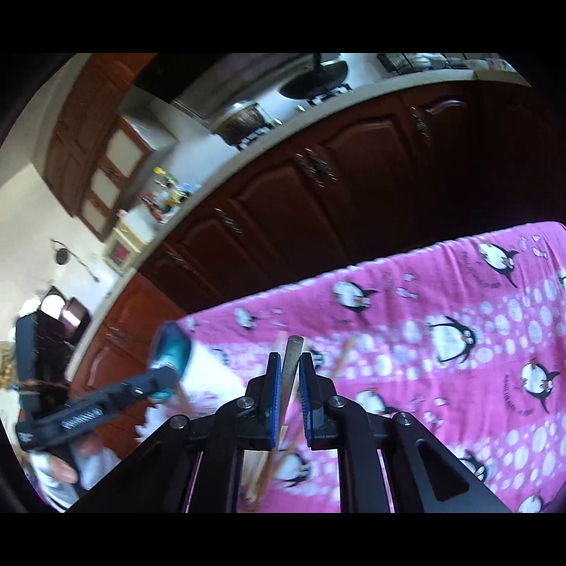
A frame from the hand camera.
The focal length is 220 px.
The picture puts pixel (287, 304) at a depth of 12.6 inches.
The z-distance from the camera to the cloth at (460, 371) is 6.2 inches.
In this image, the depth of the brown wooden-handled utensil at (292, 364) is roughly 4.6 inches.
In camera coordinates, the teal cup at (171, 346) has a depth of 12.8 inches.
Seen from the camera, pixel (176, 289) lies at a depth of 48.6 inches.
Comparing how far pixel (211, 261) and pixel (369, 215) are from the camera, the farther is pixel (211, 261).
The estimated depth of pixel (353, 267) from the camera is 10.5 inches.
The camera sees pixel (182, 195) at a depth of 39.7 inches.
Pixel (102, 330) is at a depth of 34.7 inches.
